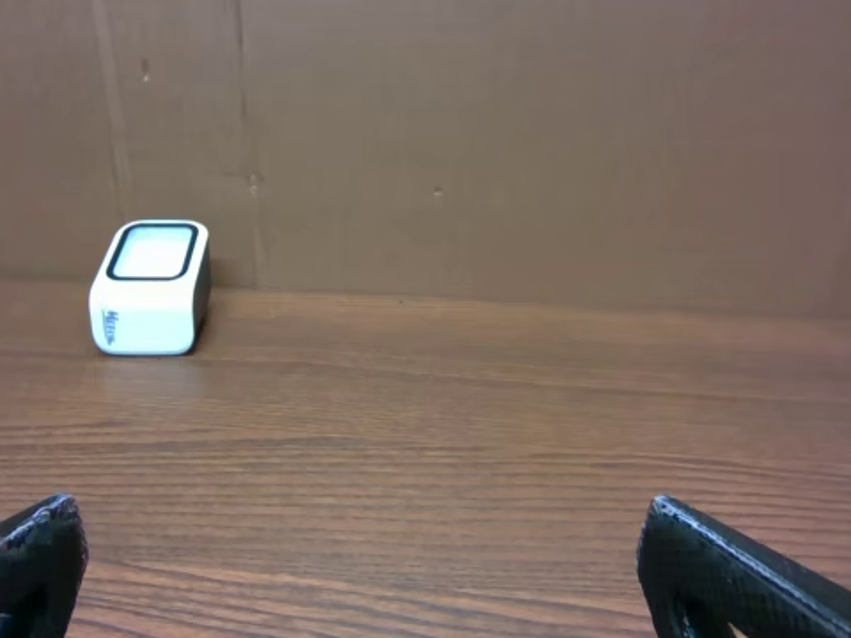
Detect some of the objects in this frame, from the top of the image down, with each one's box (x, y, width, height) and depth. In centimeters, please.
- brown cardboard panel: [106, 0, 151, 285], 55.8 cm
- white box: [89, 220, 122, 134], 48.9 cm

